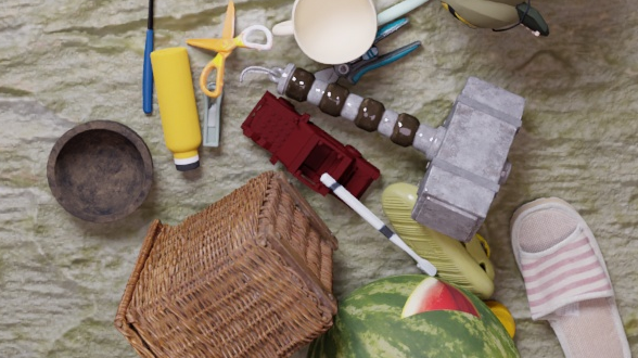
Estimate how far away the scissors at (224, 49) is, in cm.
115.1
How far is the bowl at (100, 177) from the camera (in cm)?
117.6
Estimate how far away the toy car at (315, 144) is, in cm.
118.6
